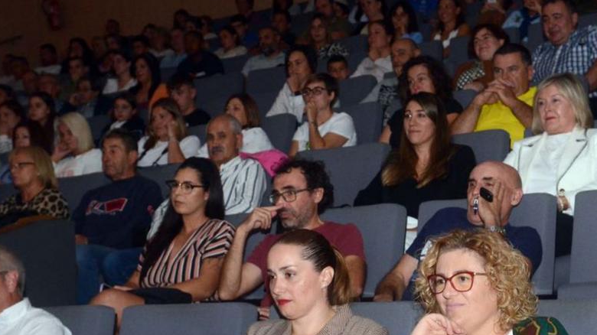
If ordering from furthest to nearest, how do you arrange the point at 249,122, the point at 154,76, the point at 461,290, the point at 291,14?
the point at 291,14, the point at 154,76, the point at 249,122, the point at 461,290

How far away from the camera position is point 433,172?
3.61 metres

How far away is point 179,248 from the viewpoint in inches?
145

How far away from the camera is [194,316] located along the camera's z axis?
279 centimetres

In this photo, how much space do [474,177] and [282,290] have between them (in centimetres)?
77

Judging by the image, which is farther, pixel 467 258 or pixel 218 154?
pixel 218 154

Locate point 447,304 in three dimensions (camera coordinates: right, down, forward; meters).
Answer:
(0.30, 0.27, 2.06)

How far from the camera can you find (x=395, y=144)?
14.2ft

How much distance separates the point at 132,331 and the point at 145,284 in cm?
81

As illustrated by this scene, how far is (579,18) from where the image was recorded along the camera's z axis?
19.1 feet

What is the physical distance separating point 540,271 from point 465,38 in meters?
3.48

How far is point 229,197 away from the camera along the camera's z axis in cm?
428

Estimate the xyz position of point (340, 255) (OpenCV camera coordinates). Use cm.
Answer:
(11, 22, 257)

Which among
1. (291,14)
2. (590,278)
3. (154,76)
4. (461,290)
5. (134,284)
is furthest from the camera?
(291,14)

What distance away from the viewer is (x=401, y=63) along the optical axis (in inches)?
217

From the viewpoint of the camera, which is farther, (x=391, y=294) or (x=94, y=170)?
(x=94, y=170)

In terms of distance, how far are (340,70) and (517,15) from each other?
50.0 inches

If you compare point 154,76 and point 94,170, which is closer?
point 94,170

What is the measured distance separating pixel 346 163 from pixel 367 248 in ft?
2.88

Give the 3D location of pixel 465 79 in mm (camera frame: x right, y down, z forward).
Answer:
(844, -446, 5192)

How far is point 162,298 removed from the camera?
3278 millimetres

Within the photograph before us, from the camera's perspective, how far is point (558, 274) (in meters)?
3.08

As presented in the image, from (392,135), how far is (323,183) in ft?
3.40
